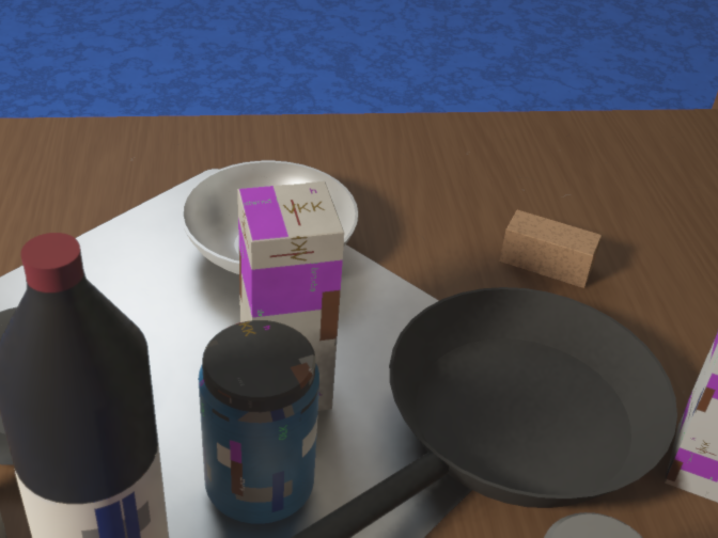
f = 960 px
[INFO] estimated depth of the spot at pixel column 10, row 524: 722 millimeters.
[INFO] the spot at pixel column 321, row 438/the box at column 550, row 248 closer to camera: The spot at pixel column 321, row 438.
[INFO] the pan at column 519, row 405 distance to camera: 845 millimeters.
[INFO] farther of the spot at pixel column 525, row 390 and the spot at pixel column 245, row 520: The spot at pixel column 525, row 390.
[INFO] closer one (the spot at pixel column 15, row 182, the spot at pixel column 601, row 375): The spot at pixel column 601, row 375.
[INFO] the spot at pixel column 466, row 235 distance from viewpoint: 1036 millimeters.
